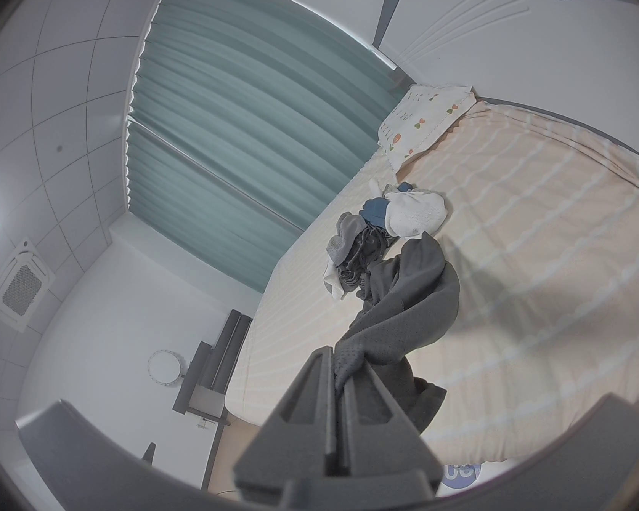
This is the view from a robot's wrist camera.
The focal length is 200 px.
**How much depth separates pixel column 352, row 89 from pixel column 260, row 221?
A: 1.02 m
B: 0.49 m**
A

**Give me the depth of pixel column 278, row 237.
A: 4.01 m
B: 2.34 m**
B

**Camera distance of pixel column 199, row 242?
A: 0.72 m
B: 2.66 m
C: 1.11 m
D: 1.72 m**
B

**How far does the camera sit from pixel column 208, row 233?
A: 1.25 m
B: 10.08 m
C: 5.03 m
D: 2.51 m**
D

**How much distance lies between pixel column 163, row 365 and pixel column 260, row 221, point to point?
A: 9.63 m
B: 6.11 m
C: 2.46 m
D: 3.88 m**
C

